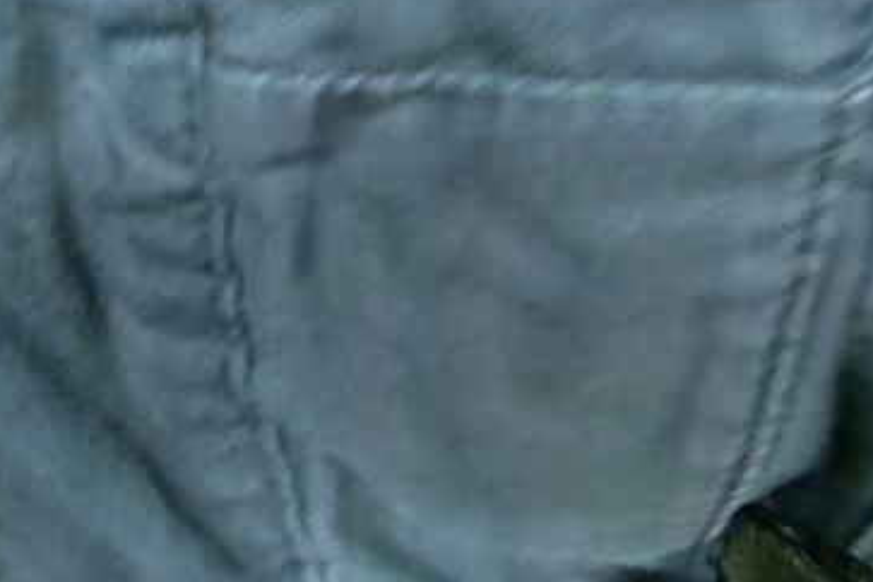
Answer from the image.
For alignment with the dark blue garment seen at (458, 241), the direction of travel is right.
The dark blue garment sits 8 centimetres from the camera.
Seen from the wrist camera, the dark blue garment sits off the gripper axis vertically, at 4 centimetres up.
